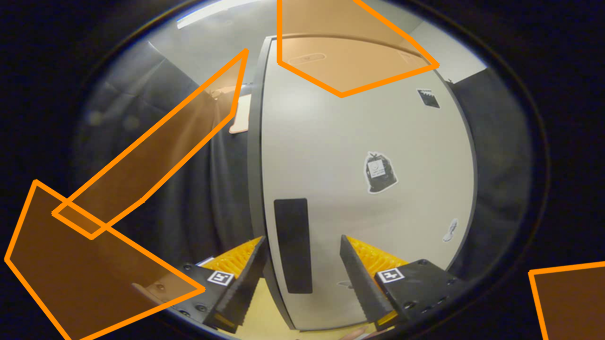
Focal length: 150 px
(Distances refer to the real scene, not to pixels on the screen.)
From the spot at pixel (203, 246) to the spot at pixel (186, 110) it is 80.0 centimeters.
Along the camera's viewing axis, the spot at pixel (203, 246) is 56.9 centimeters out.
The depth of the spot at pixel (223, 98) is 84.9 centimeters.
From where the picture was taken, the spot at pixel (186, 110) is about 54.6 centimeters away.
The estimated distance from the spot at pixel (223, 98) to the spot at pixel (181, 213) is 88.5 centimeters.
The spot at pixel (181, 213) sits 50.8 centimeters from the camera.
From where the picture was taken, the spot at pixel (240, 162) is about 77.6 centimeters away.
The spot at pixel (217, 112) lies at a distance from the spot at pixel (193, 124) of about 25.5 centimeters.
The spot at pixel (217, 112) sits 80.9 centimeters from the camera.
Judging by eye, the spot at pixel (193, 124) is 61.3 centimeters from the camera.
